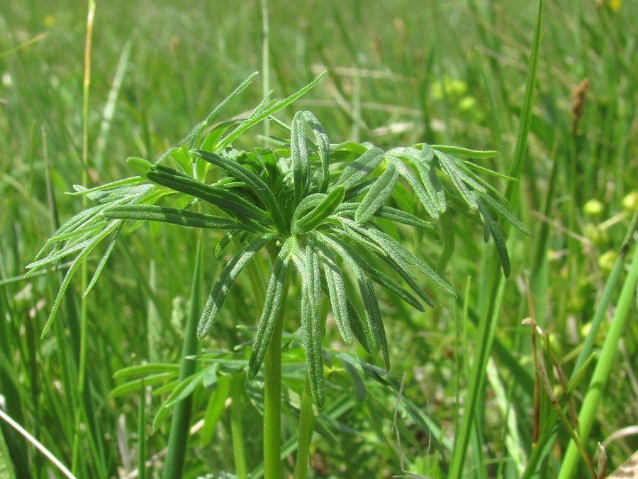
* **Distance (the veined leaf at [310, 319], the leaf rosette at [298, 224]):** 2.2cm
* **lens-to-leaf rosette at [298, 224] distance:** 25.4cm
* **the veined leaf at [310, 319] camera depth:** 24.7cm
